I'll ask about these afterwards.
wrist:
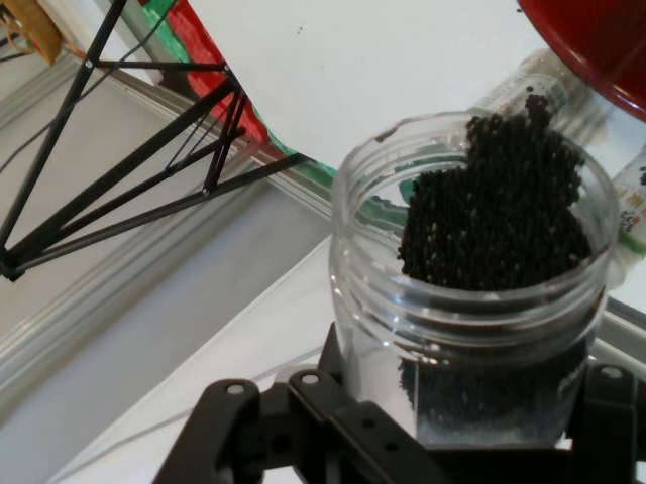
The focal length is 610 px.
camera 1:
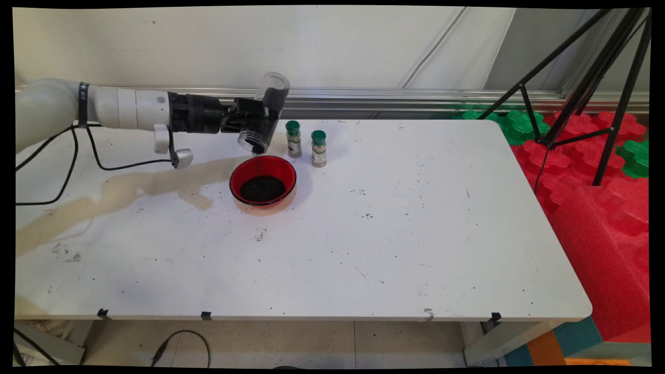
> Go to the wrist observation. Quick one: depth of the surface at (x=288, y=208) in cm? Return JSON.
{"estimate_cm": 112.5}
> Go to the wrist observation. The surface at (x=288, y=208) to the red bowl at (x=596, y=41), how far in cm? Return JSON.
{"estimate_cm": 91.7}
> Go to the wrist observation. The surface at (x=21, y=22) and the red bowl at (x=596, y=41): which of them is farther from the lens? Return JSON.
{"estimate": "surface at (x=21, y=22)"}
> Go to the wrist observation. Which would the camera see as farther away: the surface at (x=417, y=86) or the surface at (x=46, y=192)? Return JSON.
{"estimate": "surface at (x=46, y=192)"}
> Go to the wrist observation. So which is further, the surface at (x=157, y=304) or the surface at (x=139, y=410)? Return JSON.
{"estimate": "surface at (x=157, y=304)"}
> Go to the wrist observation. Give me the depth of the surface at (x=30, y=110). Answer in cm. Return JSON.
{"estimate_cm": 224.3}
